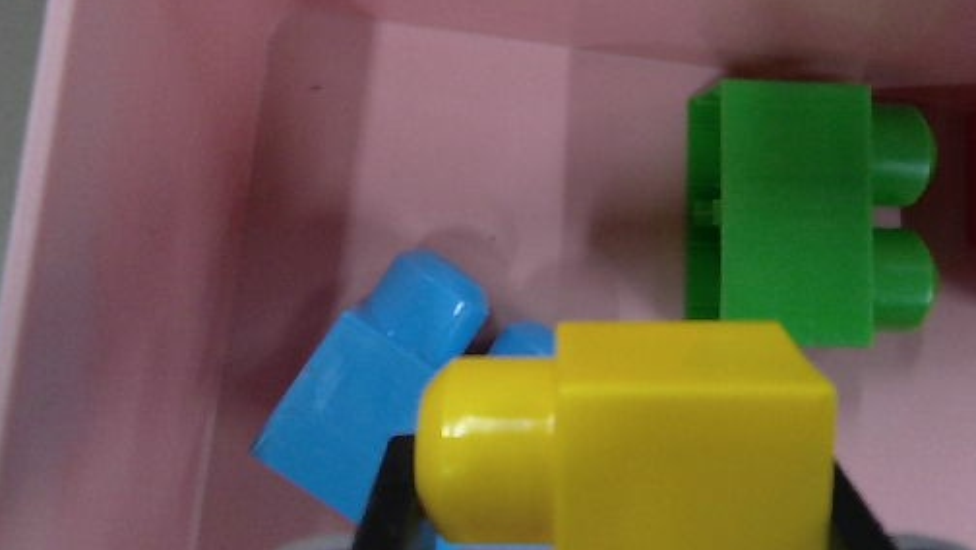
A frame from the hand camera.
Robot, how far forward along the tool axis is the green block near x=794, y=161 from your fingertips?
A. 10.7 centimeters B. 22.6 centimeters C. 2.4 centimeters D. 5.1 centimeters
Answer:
D.
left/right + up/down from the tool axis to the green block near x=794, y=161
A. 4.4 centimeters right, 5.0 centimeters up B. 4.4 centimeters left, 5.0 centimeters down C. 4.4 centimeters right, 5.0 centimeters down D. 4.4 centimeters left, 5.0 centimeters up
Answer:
A.
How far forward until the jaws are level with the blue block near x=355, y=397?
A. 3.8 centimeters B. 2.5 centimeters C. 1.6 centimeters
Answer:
A.
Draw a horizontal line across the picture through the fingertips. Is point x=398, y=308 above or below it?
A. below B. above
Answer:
B.
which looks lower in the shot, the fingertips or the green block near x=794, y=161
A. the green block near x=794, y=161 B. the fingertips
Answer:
B.
